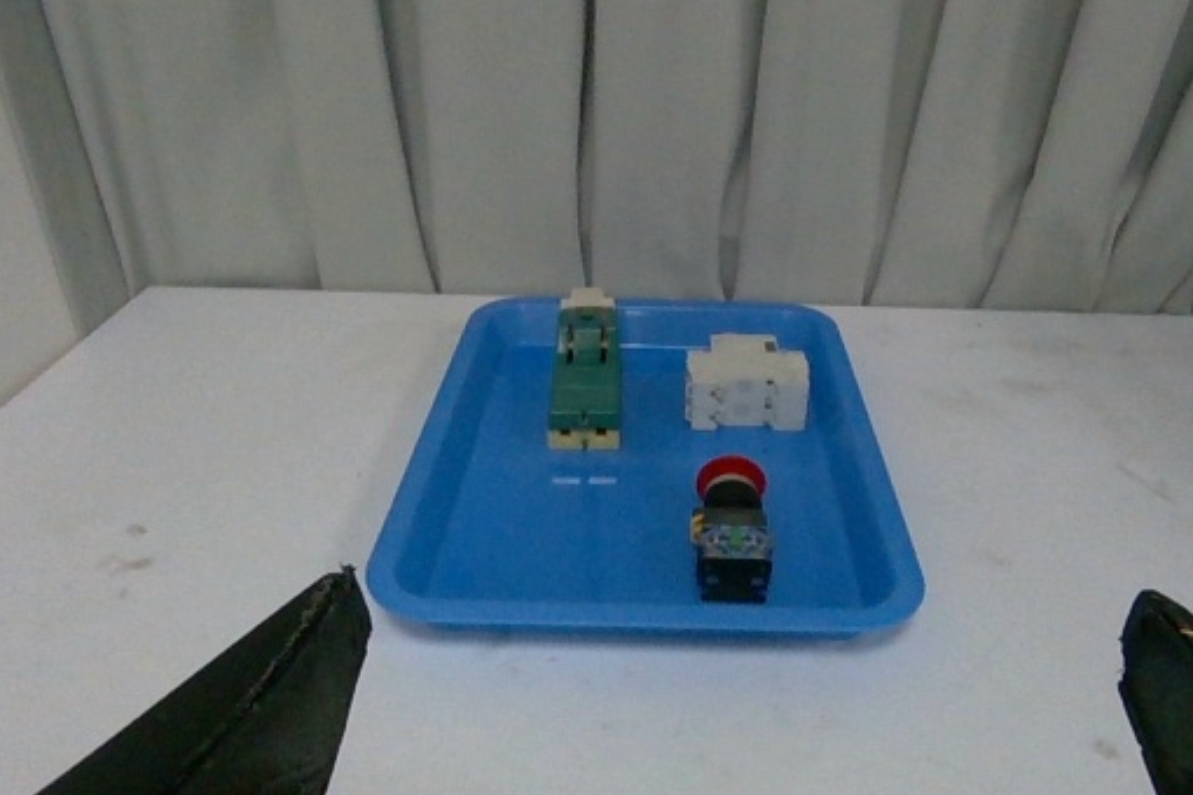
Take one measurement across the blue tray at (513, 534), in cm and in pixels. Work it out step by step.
Physical size ≈ 26.0 cm
Edges: (410, 460), (885, 473)
Size in pixels = √((885 − 410)² + (473 − 460)²) = 475 px
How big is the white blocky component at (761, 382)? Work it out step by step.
Physical size ≈ 7.4 cm
Edges: (688, 382), (808, 382)
Size in pixels = 808 − 688 = 120 px
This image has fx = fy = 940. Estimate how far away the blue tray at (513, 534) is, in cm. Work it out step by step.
Depth = focal length × physical size / size in pixels = 940 × 26.0 / 475 = 51.5 cm
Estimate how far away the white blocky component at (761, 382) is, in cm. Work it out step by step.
Depth = focal length × physical size / size in pixels = 940 × 7.4 / 120 = 58.0 cm
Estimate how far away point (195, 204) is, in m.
0.704
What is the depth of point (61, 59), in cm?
64.1
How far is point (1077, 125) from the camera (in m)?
0.641
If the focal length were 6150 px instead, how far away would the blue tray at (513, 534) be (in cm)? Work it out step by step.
Depth = focal length × physical size / size in pixels = 6150 × 26.0 / 475 = 336.6 cm
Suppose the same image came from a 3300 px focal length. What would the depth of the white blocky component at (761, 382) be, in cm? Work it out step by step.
Depth = focal length × physical size / size in pixels = 3300 × 7.4 / 120 = 203.5 cm
